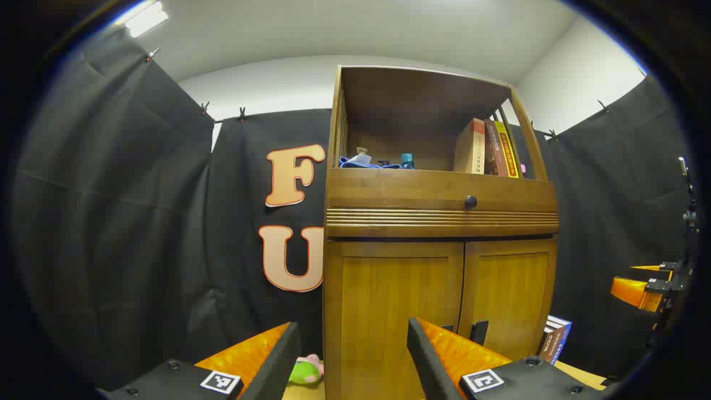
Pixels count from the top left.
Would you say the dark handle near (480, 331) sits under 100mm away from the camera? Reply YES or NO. NO
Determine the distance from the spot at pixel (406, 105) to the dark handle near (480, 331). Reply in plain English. The distance from the spot at pixel (406, 105) to the dark handle near (480, 331) is 850mm.
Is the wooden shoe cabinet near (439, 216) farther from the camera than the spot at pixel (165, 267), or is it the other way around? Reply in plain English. Depth comparison of the wooden shoe cabinet near (439, 216) and the spot at pixel (165, 267): the farther is the spot at pixel (165, 267).
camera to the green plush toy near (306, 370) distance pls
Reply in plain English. The camera is separated from the green plush toy near (306, 370) by 562mm.
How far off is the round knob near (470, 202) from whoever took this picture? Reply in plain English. The camera is separated from the round knob near (470, 202) by 422mm.
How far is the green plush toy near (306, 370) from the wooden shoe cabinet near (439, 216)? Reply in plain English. The distance separating the green plush toy near (306, 370) and the wooden shoe cabinet near (439, 216) is roughly 715mm.
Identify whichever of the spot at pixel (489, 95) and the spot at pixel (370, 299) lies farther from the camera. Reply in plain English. Of the spot at pixel (489, 95) and the spot at pixel (370, 299), the one sitting further away is the spot at pixel (489, 95).
